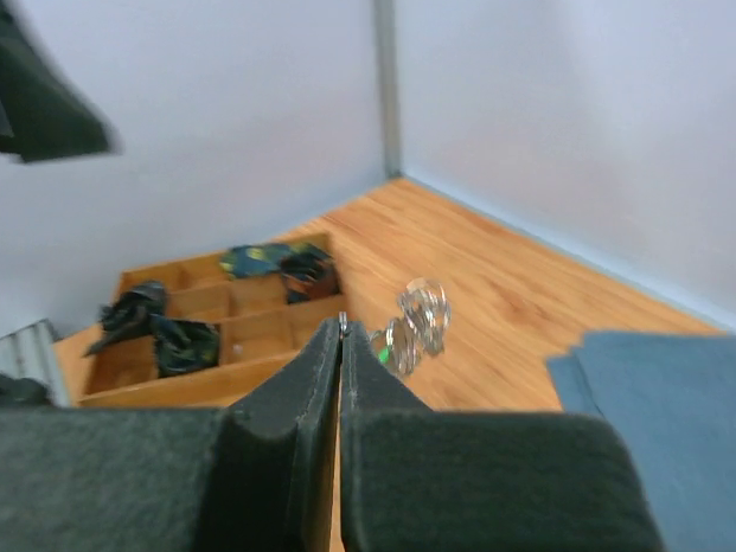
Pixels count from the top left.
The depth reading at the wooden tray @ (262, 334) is 0.652 m.
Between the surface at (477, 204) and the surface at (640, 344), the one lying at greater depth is the surface at (477, 204).
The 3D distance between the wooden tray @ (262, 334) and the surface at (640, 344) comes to 0.488 m.
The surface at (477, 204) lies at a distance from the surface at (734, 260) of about 0.411 m.
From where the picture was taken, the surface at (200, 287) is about 0.682 m away.
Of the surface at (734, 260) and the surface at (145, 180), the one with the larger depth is the surface at (145, 180).
